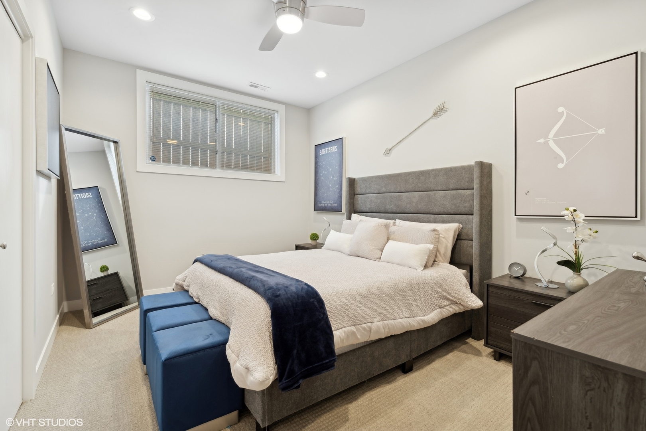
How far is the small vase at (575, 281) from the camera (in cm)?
184.6
